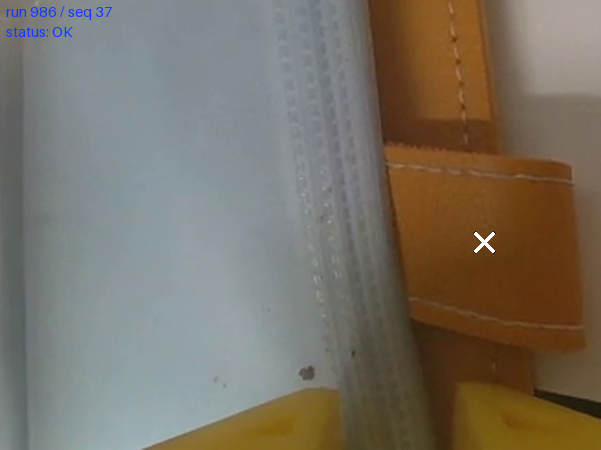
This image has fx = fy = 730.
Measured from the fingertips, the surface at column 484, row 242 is three centimetres away.
